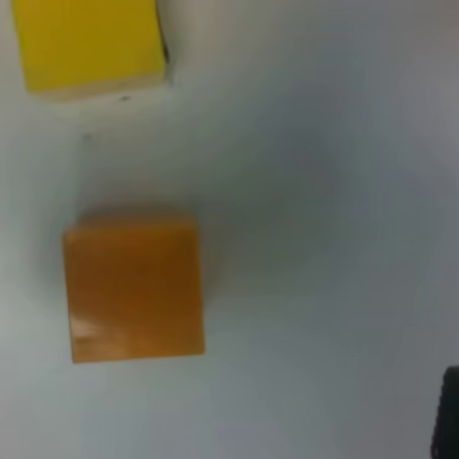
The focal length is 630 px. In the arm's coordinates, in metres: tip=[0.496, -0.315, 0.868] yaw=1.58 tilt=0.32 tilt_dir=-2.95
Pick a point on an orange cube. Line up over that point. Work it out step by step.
Orange cube: at (132, 268)
Going straight down, the gripper lands at: (165, 330)
Offset right in the image ≈ -0.010 m
Offset up in the image ≈ 0.019 m
Image right, in the arm's axes = (cos(yaw), sin(yaw)) = (cos(1.58), sin(1.58)) = (-0.009, 1.000)
Image up, in the arm's axes = (-sin(yaw), cos(yaw)) = (-1.000, -0.009)
Move = offset right · image right + offset up · image up = -0.010 · (-0.009, 1.000) + 0.019 · (-1.000, -0.009) = (-0.019, -0.010) m
New position = tip + move = (0.496, -0.315) + (-0.019, -0.010) = (0.477, -0.325) m
Distance to move = √((-0.019)² + (-0.010)²) = 0.021 m
Lined up before the move (within 0.02 m)? 0.021 ≥ 0.02, so no
